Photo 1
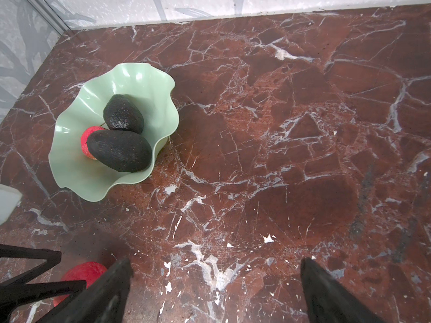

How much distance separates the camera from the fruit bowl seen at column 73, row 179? 10.8 inches
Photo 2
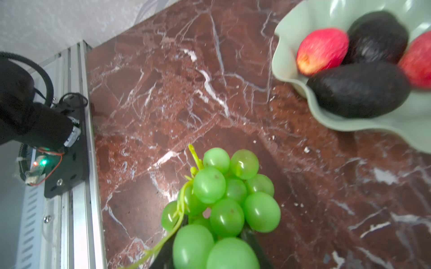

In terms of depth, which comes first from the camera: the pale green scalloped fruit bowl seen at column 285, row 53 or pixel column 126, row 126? The pale green scalloped fruit bowl seen at column 285, row 53
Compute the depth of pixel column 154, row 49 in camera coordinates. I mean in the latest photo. 14.0 inches
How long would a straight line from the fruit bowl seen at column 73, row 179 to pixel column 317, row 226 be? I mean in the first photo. 13.7 inches
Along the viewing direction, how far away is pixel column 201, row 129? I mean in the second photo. 9.6 inches
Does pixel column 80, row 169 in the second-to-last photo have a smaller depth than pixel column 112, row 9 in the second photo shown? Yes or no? Yes
